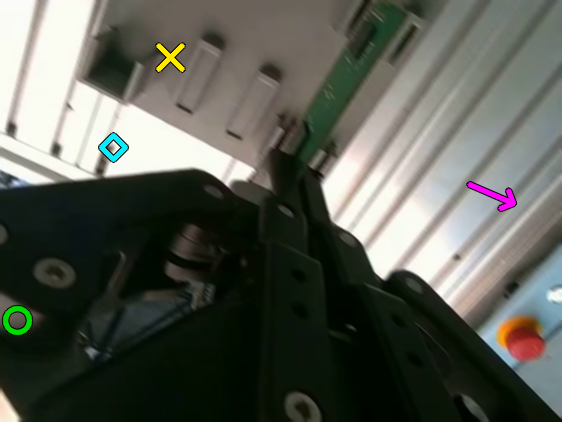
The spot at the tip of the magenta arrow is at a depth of 405 mm.
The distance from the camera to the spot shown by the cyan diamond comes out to 392 mm.
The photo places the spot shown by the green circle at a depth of 67 mm.
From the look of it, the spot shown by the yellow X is 344 mm from the camera.
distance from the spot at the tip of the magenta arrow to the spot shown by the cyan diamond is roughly 340 mm
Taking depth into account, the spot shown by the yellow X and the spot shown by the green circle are 309 mm apart.
